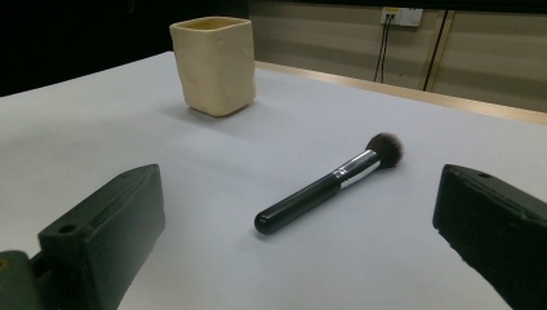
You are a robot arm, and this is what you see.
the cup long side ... 138 mm.
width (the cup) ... 95 mm.
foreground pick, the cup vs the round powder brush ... The round powder brush.
